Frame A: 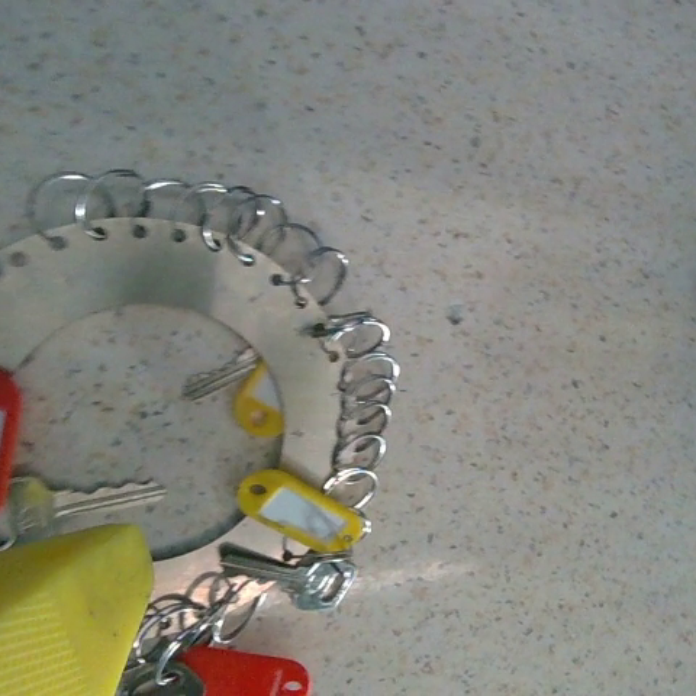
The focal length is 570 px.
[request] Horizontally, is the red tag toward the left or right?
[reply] left
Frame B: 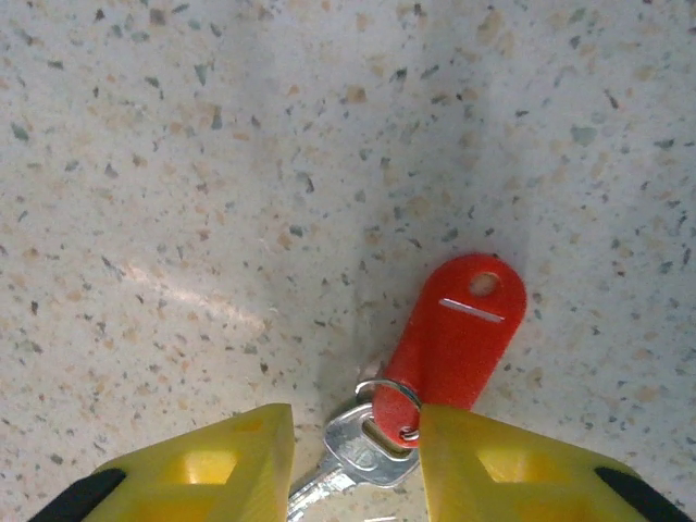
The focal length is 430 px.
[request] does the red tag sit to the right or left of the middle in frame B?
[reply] right
